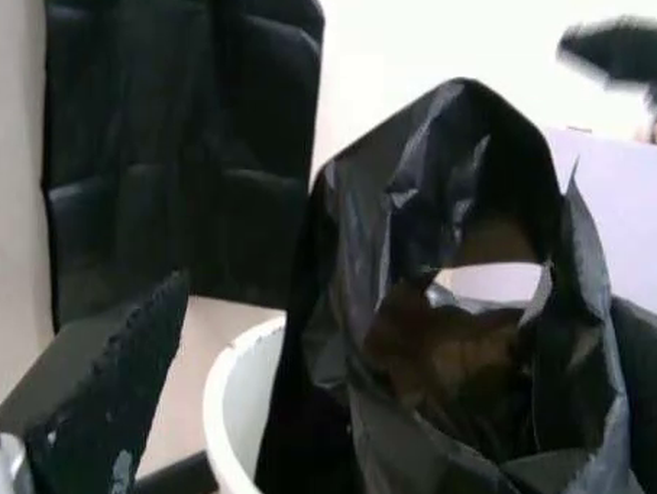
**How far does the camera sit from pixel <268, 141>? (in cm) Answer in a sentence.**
From the lens, pixel <268, 141> is about 50.6 centimeters away.

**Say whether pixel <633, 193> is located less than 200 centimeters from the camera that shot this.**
yep

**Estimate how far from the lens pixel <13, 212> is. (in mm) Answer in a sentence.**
Pixel <13, 212> sits 407 millimeters from the camera.

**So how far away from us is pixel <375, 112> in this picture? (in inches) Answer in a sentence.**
The distance from the camera to pixel <375, 112> is 28.1 inches.

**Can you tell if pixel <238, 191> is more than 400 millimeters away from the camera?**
yep

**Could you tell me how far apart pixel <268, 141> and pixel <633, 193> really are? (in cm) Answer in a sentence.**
Pixel <268, 141> and pixel <633, 193> sit about 57.5 centimeters from each other.

